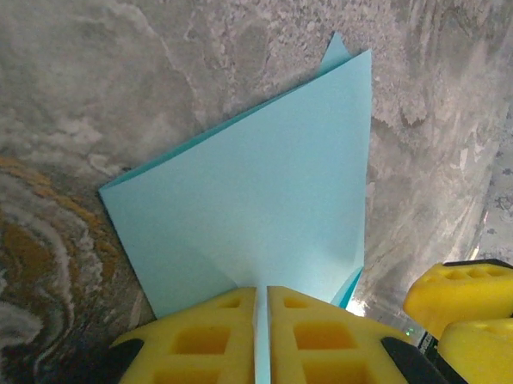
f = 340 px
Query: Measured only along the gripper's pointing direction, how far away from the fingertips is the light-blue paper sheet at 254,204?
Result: 0.6 centimeters.
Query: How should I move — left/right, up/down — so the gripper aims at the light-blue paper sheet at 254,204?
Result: Left: 0.2 centimeters and up: 2.9 centimeters.
